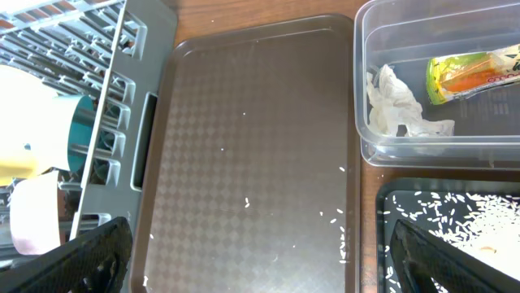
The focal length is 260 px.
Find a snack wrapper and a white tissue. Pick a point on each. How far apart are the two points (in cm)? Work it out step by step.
Snack wrapper: at (463, 74), depth ≈ 26.3 cm
White tissue: at (396, 111), depth ≈ 27.7 cm
Difference across the image ≈ 7.0 cm
Depth difference = 27.7 - 26.3 = 1.4 cm
Total distance = sqrt(difference across the image^2 + depth difference^2) = sqrt(7.0^2 + 1.4^2) = 7.1 cm
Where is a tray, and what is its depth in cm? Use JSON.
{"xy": [253, 163], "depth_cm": 34.5}
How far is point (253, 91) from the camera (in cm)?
37.1
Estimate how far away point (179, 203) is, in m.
0.372
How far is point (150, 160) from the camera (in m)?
0.400
